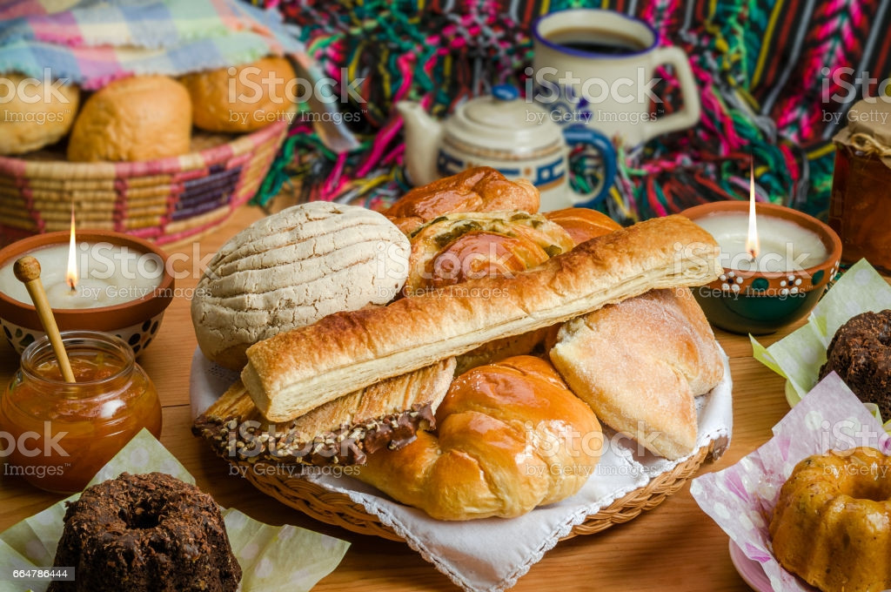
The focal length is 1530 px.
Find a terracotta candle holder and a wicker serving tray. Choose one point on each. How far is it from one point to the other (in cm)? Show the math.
Terracotta candle holder: at (765, 286), depth ≈ 104.1 cm
Wicker serving tray: at (369, 524), depth ≈ 86.5 cm
Offset across the image ≈ 29.3 cm
Depth offset = 104.1 − 86.5 = 17.6 cm
Straight-line distance = √(offset across the image² + depth offset²) = √(29.3² + 17.6²) = 34.2 cm
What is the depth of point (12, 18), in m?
1.17
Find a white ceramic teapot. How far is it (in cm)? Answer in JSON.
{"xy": [502, 145], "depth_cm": 122.6}
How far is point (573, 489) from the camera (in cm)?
85.0
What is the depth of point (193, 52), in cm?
120.3
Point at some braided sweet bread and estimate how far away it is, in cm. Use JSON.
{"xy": [495, 447], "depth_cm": 83.6}
